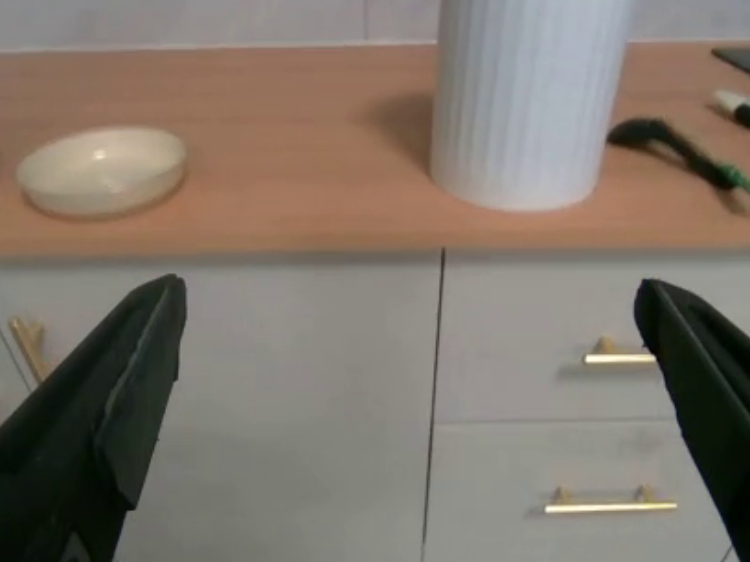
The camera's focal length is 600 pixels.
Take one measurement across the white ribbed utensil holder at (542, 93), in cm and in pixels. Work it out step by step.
Actual size ≈ 12.7 cm
Endpoints: (437, 86), (613, 98)
Apparent size = √((613 − 437)² + (98 − 86)²) = 176 px
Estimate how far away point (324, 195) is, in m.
0.491
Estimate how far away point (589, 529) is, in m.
0.725
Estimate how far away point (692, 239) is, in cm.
45.3
